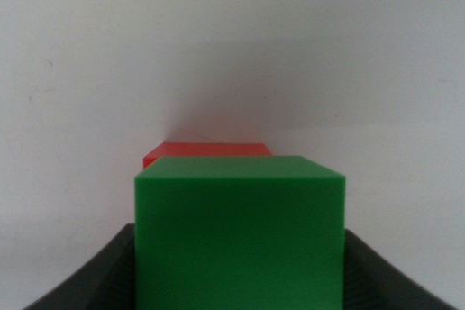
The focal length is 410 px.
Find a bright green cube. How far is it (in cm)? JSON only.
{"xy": [240, 227], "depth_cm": 9.7}
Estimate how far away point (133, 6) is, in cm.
18.7
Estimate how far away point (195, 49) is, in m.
0.188
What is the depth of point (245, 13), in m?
0.186
